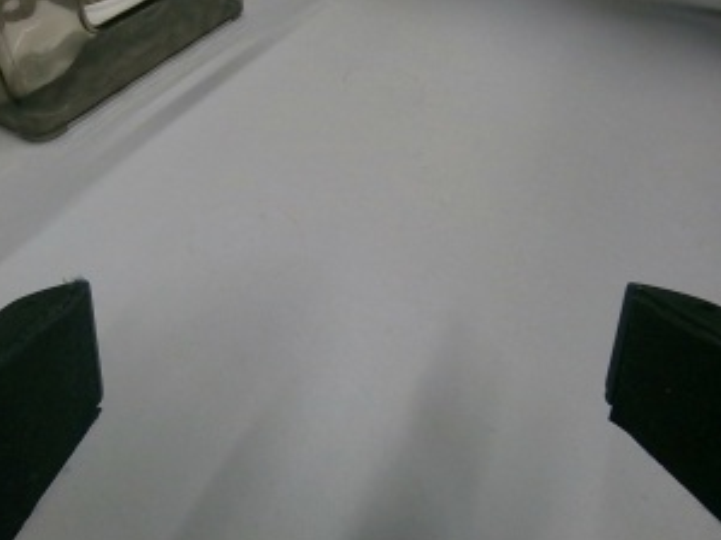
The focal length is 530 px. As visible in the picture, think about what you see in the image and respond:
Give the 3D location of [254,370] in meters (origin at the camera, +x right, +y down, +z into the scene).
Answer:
(-0.031, 0.029, 0.148)

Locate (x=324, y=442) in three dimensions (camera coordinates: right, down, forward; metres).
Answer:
(-0.010, 0.046, 0.139)

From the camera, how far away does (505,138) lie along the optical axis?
0.800 ft

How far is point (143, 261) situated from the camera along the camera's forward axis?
0.544ft

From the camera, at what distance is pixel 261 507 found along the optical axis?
12.6cm

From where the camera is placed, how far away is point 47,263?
15.8 cm

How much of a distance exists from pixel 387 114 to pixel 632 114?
128 mm

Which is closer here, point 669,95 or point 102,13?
point 102,13

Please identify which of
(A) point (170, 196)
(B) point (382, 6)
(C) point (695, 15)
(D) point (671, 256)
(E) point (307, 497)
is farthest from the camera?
(C) point (695, 15)

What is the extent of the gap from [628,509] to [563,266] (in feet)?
0.274

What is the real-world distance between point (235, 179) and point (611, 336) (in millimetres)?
142

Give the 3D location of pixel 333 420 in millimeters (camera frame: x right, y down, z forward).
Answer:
(-8, 41, 144)

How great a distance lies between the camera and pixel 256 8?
0.952ft

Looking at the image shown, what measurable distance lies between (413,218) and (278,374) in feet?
0.273

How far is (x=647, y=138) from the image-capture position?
0.861ft

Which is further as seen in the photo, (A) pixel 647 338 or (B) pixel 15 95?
(B) pixel 15 95

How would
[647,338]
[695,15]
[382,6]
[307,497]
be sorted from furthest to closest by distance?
[695,15] → [382,6] → [307,497] → [647,338]

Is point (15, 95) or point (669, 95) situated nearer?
point (15, 95)

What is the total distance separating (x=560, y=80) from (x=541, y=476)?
218 mm

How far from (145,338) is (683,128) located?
0.887 feet

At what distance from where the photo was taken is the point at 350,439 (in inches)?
5.55

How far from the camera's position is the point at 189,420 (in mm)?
136

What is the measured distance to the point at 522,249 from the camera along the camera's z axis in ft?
0.652
